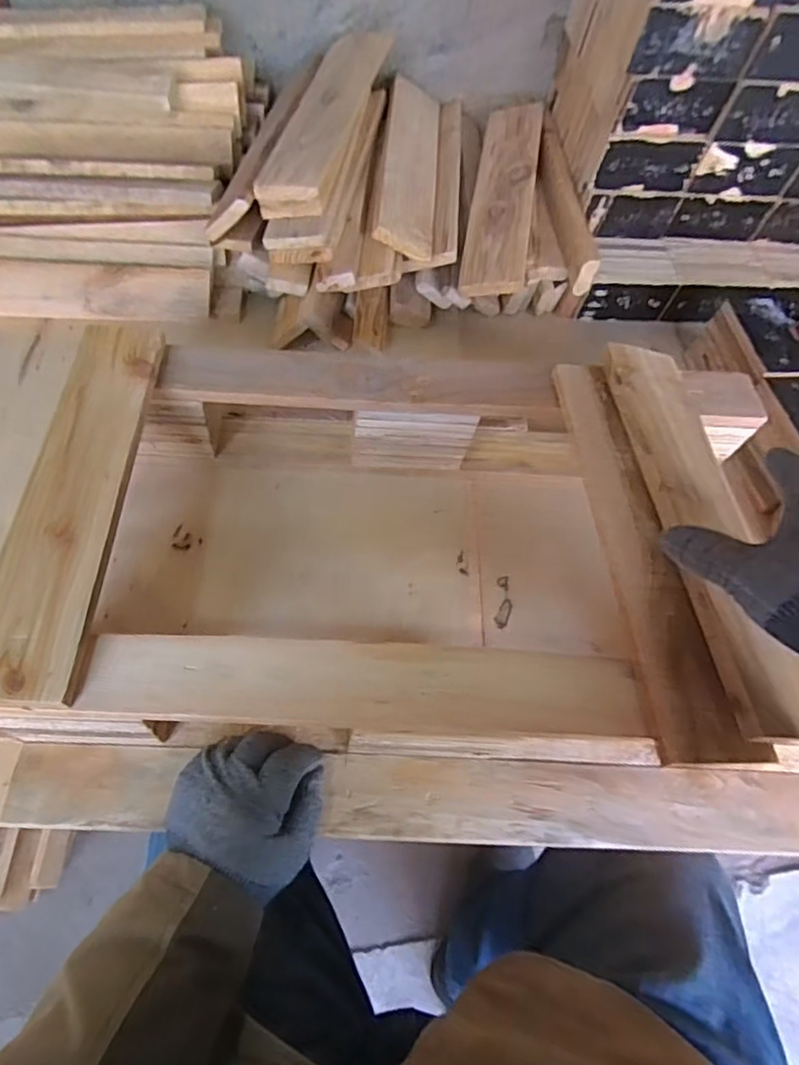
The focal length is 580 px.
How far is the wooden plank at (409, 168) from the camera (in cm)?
75.7
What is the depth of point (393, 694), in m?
0.395
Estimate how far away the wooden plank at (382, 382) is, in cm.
55.5
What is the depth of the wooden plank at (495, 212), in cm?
76.7
